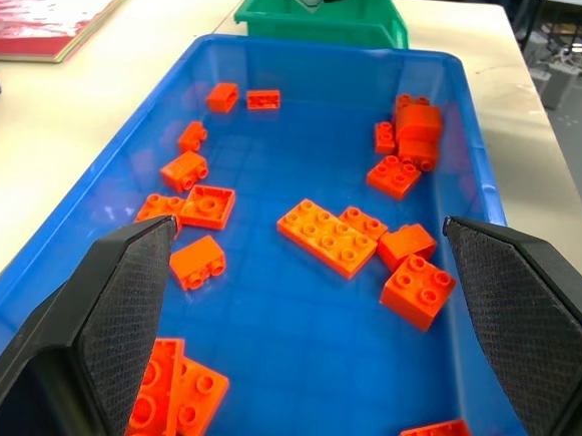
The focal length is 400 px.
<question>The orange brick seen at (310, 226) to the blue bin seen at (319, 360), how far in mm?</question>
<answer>84 millimeters</answer>
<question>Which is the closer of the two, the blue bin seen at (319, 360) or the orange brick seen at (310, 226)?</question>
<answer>The blue bin</answer>
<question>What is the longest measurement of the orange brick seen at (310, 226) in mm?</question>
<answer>58 millimeters</answer>
